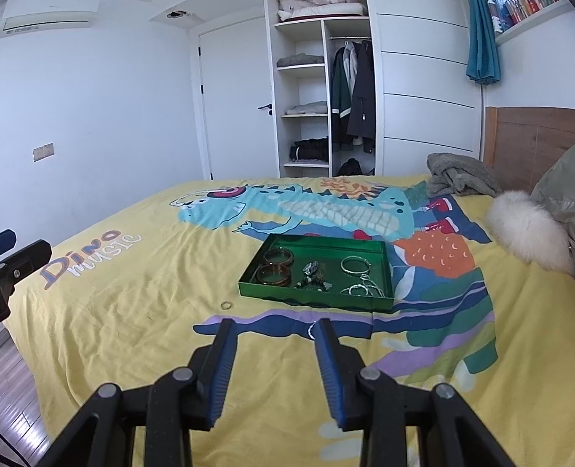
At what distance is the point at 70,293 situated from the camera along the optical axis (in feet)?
1.594

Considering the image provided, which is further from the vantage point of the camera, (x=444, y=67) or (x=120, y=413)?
(x=444, y=67)

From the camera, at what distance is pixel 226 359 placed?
0.089 metres

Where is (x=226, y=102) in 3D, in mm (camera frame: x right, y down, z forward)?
(-603, -1361, 2370)

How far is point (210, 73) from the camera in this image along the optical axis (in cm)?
227.4

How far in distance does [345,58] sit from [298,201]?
1.279 meters

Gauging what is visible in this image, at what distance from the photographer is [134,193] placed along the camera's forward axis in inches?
78.35

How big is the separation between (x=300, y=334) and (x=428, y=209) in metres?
0.686

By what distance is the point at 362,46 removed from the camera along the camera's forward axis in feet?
4.654

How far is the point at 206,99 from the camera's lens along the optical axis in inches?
95.36

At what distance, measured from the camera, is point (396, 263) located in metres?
0.560

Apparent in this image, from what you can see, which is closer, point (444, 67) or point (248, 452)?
point (248, 452)

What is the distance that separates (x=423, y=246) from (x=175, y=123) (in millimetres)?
2547

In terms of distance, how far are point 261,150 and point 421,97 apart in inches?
62.47

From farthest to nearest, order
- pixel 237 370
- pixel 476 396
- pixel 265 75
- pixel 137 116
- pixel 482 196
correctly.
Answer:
pixel 265 75 > pixel 137 116 > pixel 482 196 > pixel 237 370 > pixel 476 396

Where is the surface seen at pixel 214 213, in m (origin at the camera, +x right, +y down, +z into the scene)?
(-0.269, -0.076, 0.931)

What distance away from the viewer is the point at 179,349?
38.2cm

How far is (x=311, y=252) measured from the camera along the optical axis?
2.113ft

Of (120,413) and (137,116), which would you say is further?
(137,116)

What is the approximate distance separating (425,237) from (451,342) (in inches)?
15.18

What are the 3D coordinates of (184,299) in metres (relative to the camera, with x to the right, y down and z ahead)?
(-0.217, 0.136, 0.502)

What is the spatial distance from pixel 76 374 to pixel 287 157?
192.5 centimetres

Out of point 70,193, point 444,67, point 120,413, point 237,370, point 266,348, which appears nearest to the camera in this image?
point 120,413
